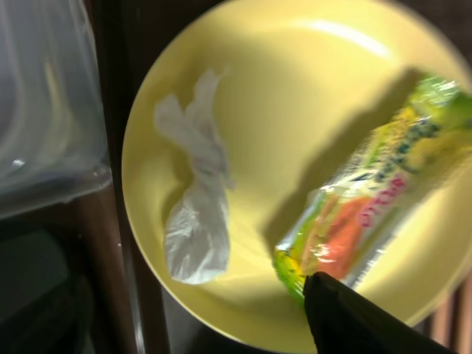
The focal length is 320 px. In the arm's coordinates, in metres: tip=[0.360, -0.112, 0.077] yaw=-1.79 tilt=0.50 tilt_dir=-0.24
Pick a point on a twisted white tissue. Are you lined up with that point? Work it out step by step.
Twisted white tissue: at (196, 237)
Where the gripper would land: (191, 254)
Offset right in the image ~ 0.002 m
Offset up in the image ~ 0.008 m
Image right, in the arm's axes = (cos(yaw), sin(yaw)) = (cos(-1.79), sin(-1.79)) = (-0.217, -0.976)
Image up, in the arm's axes = (-sin(yaw), cos(yaw)) = (0.976, -0.217)
Move = offset right * image right + offset up * image up = 0.002 * (-0.217, -0.976) + 0.008 * (0.976, -0.217) = (0.007, -0.004) m
Target = tip + move = (0.360, -0.112) + (0.007, -0.004) = (0.367, -0.116) m
Distance to move = sqrt(0.007**2 + (-0.004)**2) = 0.008 m
Lined up (within 0.02 m)? 0.008 < 0.02, so yes
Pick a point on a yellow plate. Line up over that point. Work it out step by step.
Yellow plate: at (312, 57)
Where the gripper would land: (191, 254)
Offset right in the image ~ 0.065 m
Offset up in the image ~ 0.104 m
Image right, in the arm's axes = (cos(yaw), sin(yaw)) = (cos(-1.79), sin(-1.79)) = (-0.217, -0.976)
Image up, in the arm's axes = (-sin(yaw), cos(yaw)) = (0.976, -0.217)
Move = offset right * image right + offset up * image up = 0.065 * (-0.217, -0.976) + 0.104 * (0.976, -0.217) = (0.087, -0.086) m
Target = tip + move = (0.360, -0.112) + (0.087, -0.086) = (0.447, -0.198) m
Distance to move = sqrt(0.087**2 + (-0.086)**2) = 0.122 m
Lined up before moving (within 0.02 m)? 0.122 >= 0.02, so no
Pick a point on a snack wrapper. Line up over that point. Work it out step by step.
Snack wrapper: at (403, 161)
Where the gripper would land: (191, 254)
Offset right in the image ~ 0.110 m
Offset up in the image ~ 0.046 m
Image right, in the arm's axes = (cos(yaw), sin(yaw)) = (cos(-1.79), sin(-1.79)) = (-0.217, -0.976)
Image up, in the arm's axes = (-sin(yaw), cos(yaw)) = (0.976, -0.217)
Move = offset right * image right + offset up * image up = 0.110 * (-0.217, -0.976) + 0.046 * (0.976, -0.217) = (0.021, -0.117) m
Target = tip + move = (0.360, -0.112) + (0.021, -0.117) = (0.381, -0.229) m
Distance to move = sqrt(0.021**2 + (-0.117)**2) = 0.119 m
Lined up before moving (within 0.02 m)? 0.119 >= 0.02, so no
